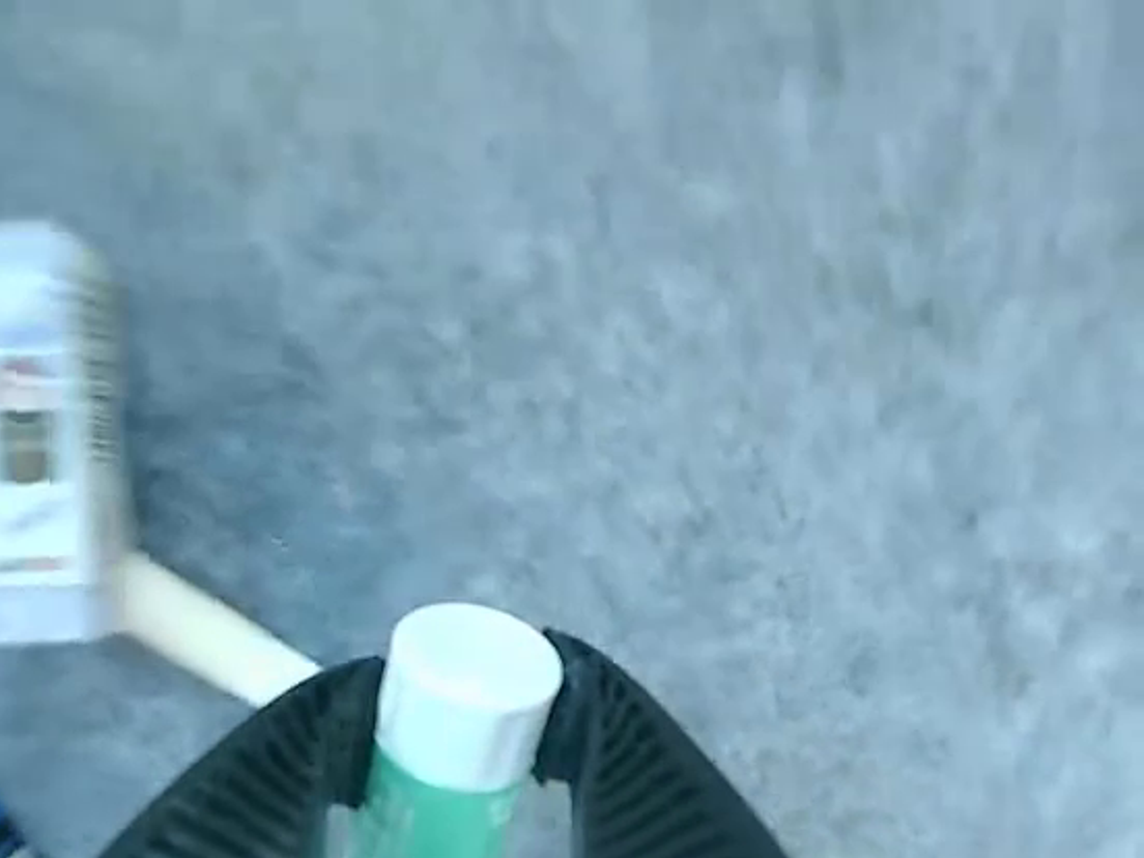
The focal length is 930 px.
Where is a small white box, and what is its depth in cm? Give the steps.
Pixel: (32, 342)
Edge pixels: (20, 223), (55, 642)
Size in pixels = √((55 − 20)² + (642 − 223)²) = 420 px
Real size ≈ 6.0 cm
Distance = focal length × real size ÷ size in pixels = 930 × 6.0 ÷ 420 = 13.3 cm
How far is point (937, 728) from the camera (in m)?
0.153
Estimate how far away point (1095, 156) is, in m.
0.126
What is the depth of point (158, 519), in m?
0.159
